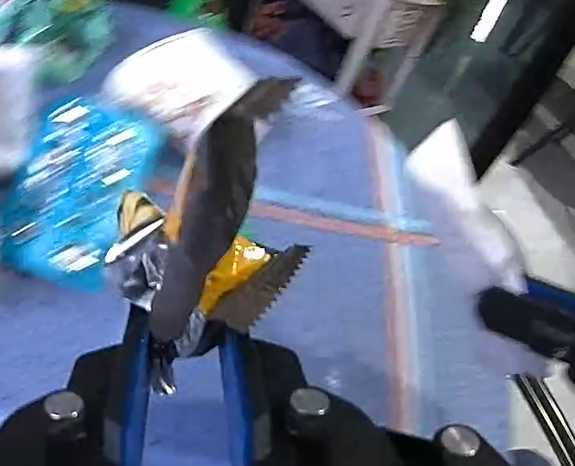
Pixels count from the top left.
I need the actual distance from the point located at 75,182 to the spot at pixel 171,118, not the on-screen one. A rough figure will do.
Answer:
My estimate is 8 cm.
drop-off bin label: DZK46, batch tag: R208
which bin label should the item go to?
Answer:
DZK46
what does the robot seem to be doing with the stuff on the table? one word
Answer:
sorting
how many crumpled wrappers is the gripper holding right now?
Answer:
just one
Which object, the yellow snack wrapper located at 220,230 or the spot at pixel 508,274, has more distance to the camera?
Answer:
The spot at pixel 508,274 is farther.
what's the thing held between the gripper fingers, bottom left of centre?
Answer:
a crumpled wrapper
